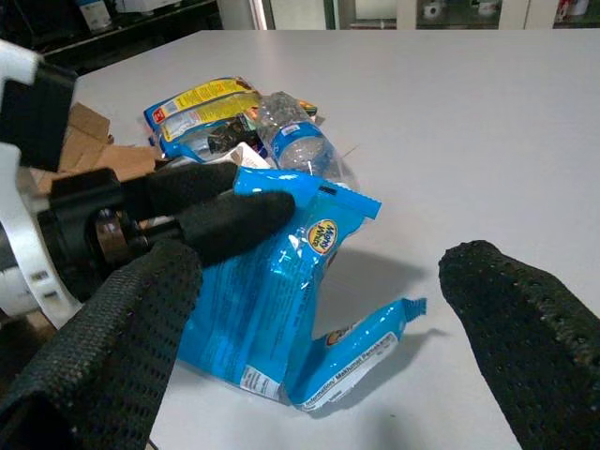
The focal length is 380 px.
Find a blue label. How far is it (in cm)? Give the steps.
Location: (298, 130)
Opposite edges: (272, 147), (315, 125)
Size in the image = sqrt((315 - 272)^2 + (147 - 125)^2) = 48 px
Actual size ≈ 4.2 cm
Depth = focal length * actual size / size in the image = 380 * 4.2 / 48 = 33.2 cm
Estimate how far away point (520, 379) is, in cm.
7.1
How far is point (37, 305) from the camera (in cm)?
15.6
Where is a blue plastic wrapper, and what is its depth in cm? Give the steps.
Location: (248, 328)
Opposite edges: (277, 398), (349, 190)
Size in the image = sqrt((349 - 277)^2 + (398 - 190)^2) = 220 px
Actual size ≈ 11.2 cm
Depth = focal length * actual size / size in the image = 380 * 11.2 / 220 = 19.3 cm
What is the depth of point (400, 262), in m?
0.247
